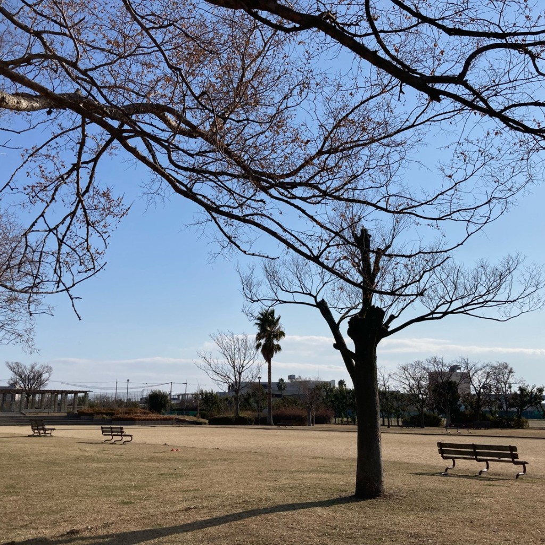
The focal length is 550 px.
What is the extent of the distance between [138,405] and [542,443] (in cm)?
5701

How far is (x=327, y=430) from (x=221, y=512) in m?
36.7

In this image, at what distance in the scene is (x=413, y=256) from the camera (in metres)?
6.45

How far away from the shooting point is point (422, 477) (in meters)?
12.0

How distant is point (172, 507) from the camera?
8.31m

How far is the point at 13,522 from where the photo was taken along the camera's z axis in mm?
7480

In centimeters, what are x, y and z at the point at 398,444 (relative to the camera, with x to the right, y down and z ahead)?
(598, 819, 2625)

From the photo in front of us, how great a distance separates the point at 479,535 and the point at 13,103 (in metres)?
6.84

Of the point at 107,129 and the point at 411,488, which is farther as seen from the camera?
the point at 411,488

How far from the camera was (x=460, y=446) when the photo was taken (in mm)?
14484

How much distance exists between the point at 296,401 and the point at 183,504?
61142mm

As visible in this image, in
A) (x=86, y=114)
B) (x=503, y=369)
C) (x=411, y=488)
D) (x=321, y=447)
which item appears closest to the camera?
(x=86, y=114)

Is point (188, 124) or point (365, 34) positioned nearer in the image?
point (365, 34)

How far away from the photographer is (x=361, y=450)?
8703 millimetres

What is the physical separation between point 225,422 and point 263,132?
5021 cm

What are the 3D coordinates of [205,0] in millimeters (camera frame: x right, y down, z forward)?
(-571, -2305, 4684)

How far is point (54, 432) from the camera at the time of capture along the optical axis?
32.5m

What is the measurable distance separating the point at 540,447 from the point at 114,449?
64.0 ft

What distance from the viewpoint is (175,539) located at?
6.23m

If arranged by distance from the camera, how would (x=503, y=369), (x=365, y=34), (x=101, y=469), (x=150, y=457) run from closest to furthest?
(x=365, y=34) < (x=101, y=469) < (x=150, y=457) < (x=503, y=369)

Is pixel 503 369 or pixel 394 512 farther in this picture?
pixel 503 369

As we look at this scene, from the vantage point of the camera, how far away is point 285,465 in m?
14.8

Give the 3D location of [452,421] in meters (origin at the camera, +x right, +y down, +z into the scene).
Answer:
(18.92, 15.67, 57.97)
